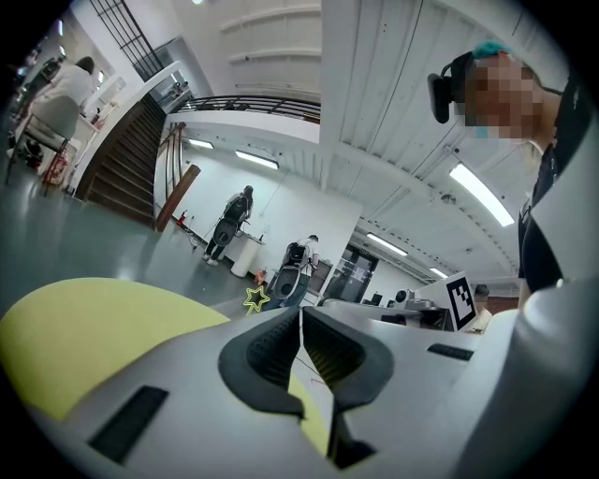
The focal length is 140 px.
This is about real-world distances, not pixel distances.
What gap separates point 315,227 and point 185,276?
231.8cm

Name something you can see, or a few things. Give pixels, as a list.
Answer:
- star stick (255, 298)

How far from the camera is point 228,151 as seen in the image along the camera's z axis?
349.1cm

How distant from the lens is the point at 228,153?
349.3 cm

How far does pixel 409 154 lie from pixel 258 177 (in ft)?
10.003

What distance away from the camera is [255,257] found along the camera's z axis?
277.1 cm

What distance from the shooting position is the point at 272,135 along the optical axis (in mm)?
1999

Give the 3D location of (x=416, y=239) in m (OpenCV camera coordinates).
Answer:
(2.888, 0.039, 2.876)

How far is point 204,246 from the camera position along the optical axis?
109.83 inches

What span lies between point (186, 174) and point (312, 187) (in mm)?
2452

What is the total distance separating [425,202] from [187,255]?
390.0 cm

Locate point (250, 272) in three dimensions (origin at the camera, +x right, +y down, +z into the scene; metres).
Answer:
(-0.989, 0.700, 2.747)

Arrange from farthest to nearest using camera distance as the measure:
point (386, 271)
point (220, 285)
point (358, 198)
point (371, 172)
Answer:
point (386, 271), point (358, 198), point (371, 172), point (220, 285)

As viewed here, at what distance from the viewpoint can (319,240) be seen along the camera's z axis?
278.6cm

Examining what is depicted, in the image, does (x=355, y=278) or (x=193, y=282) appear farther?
(x=355, y=278)

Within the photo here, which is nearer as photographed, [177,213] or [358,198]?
[358,198]

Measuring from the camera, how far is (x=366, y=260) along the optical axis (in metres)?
4.475

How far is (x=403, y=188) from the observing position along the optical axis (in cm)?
190.2
